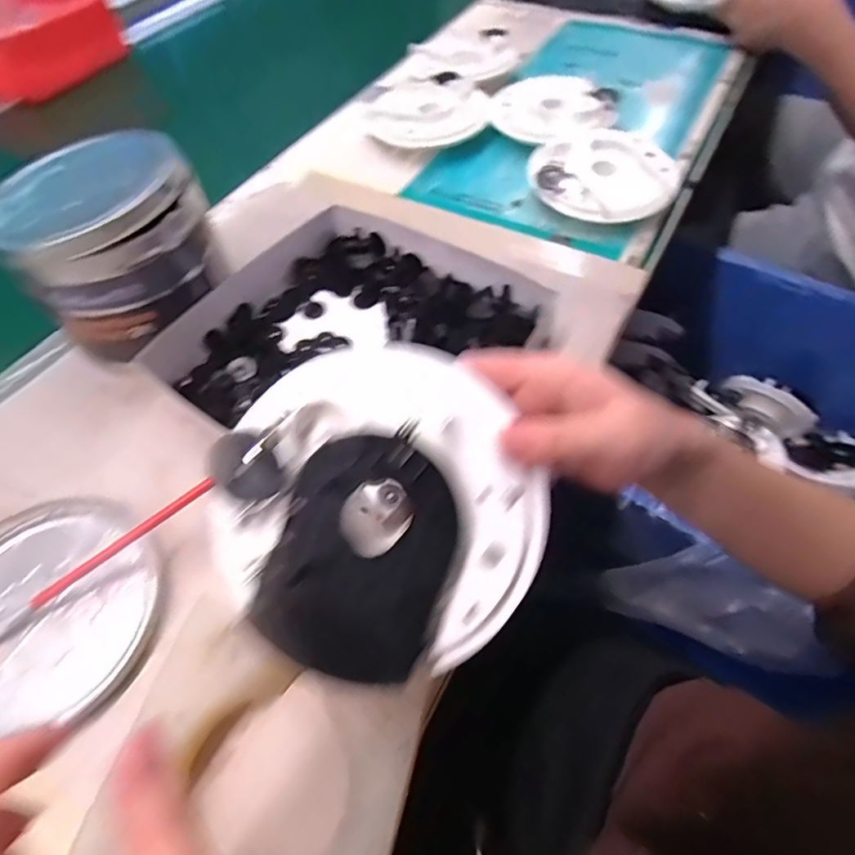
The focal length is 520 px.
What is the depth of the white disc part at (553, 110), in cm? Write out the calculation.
Endpoints: (490, 123), (614, 91)
Actual size ≈ 12.8 cm
Size in the image = √((614 - 490)² + (123 - 91)²) = 128 px
Depth = focal length × actual size / size in the image = 520 × 12.8 / 128 = 52.0 cm
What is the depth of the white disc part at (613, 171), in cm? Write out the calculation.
Endpoints: (526, 168), (679, 185)
Actual size ≈ 13.5 cm
Size in the image = √((679 - 526)² + (185 - 168)²) = 154 px
Depth = focal length × actual size / size in the image = 520 × 13.5 / 154 = 45.6 cm
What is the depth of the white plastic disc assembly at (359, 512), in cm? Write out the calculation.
Endpoints: (208, 514), (550, 512)
Actual size ≈ 12.8 cm
Size in the image = √((550 - 208)² + (514 - 512)²) = 342 px
Depth = focal length × actual size / size in the image = 520 × 12.8 / 342 = 19.5 cm
